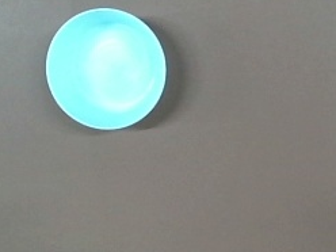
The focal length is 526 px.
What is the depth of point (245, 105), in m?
0.564
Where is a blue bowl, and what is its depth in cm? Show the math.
Location: (107, 69)
Edges: (107, 8), (107, 129)
Span in pixels = 129 - 8 = 121 px
Real span: about 12.3 cm
Distance = focal length * real span / span in pixels = 526 * 12.3 / 121 = 53.5 cm
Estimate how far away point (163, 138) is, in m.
0.574
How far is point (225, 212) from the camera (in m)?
0.584
